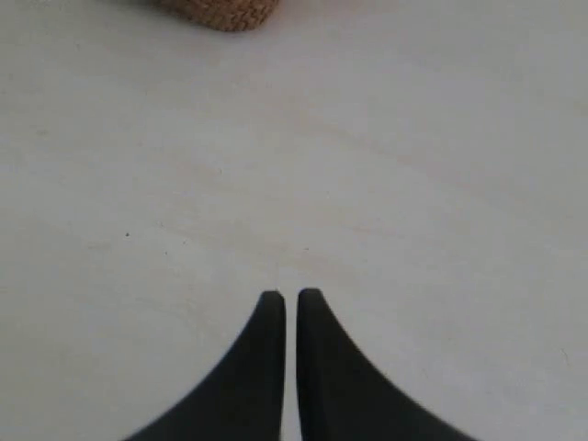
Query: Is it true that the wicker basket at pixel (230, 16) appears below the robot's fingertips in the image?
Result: No.
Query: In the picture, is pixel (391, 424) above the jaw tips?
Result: No.
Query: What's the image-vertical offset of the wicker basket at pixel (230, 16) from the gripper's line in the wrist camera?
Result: Up by 80mm.
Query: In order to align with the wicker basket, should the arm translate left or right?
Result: Left.
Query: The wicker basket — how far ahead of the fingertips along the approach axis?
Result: 223mm.
